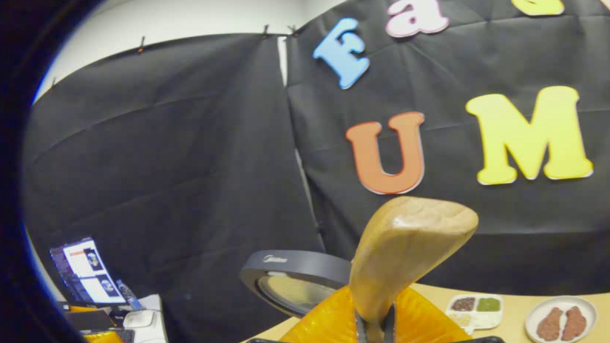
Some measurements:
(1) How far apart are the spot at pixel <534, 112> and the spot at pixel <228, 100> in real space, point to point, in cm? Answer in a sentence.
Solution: distance from the spot at pixel <534, 112> to the spot at pixel <228, 100> is roughly 127.4 centimetres
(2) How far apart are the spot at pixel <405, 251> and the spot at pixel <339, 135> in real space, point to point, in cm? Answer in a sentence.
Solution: distance from the spot at pixel <405, 251> to the spot at pixel <339, 135> is roughly 85.6 centimetres
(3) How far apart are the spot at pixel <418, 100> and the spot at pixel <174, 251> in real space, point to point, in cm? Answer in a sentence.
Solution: distance from the spot at pixel <418, 100> to the spot at pixel <174, 251> is roughly 132.4 centimetres
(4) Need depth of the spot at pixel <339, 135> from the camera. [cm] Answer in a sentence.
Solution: The camera is separated from the spot at pixel <339, 135> by 90.0 centimetres.
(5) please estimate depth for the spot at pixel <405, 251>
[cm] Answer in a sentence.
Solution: Looking through the camera, the spot at pixel <405, 251> is about 7.1 centimetres away.
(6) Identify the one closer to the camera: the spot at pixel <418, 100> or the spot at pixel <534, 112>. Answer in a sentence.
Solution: Between the spot at pixel <418, 100> and the spot at pixel <534, 112>, the lens is nearest to the spot at pixel <534, 112>.
